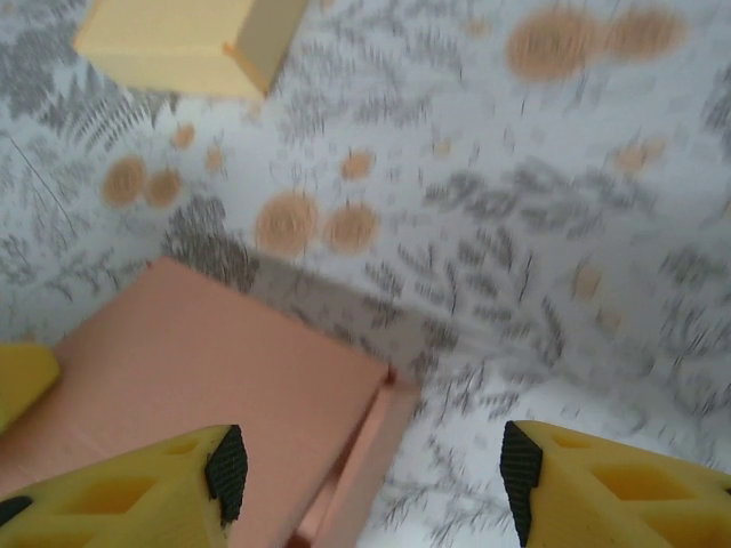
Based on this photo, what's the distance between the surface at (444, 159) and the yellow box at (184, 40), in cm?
Roughly 17.7cm in a straight line.
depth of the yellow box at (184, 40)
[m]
0.271m, roughly.
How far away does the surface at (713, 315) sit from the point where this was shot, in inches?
It's about 7.0in away.
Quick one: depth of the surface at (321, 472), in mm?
Estimated at 152mm.
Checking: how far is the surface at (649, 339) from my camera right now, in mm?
Looks like 182mm.
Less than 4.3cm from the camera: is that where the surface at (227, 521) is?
no
